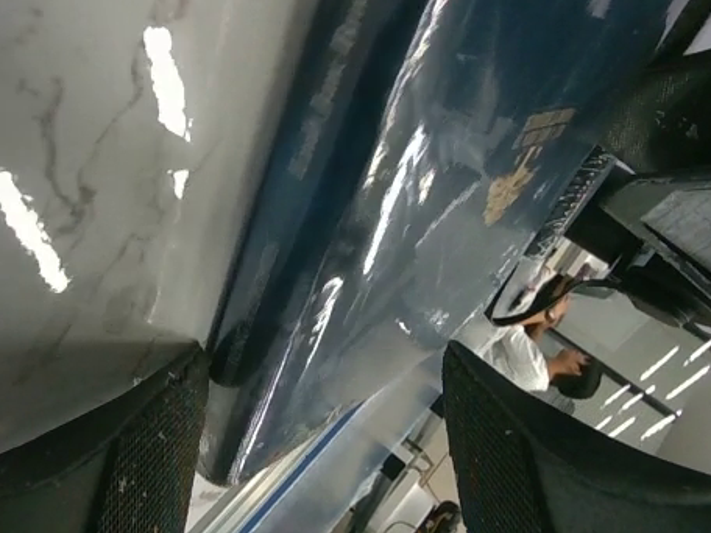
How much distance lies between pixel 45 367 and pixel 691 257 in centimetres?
17.7

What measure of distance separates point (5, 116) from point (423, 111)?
0.07m

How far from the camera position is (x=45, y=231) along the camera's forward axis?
0.08 meters

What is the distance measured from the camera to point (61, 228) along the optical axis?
86 millimetres

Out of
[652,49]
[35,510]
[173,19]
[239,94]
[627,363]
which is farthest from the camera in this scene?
[627,363]

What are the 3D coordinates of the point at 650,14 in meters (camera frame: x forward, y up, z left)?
(0.194, 0.078, -0.092)

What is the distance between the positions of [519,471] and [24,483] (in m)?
0.06

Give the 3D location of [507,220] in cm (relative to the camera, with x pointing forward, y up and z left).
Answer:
(21.5, 1.6, -5.2)

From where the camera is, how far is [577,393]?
3.40 metres

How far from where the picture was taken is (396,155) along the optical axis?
0.392ft

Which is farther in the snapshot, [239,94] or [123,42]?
[239,94]

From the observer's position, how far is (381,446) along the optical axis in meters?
0.66

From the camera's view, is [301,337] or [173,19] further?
[301,337]

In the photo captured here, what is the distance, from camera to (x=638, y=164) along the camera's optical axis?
0.826 feet

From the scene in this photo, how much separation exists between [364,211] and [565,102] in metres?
0.09

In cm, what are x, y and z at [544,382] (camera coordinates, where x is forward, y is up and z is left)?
(326.6, -61.6, -100.0)

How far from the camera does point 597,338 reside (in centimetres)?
428.8

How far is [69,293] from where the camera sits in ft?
0.32

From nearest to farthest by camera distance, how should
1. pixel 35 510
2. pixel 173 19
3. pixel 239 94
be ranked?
pixel 35 510
pixel 173 19
pixel 239 94

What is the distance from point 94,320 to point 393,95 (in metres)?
0.07

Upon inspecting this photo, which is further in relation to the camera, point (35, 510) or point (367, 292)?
point (367, 292)

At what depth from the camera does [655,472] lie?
0.07 metres
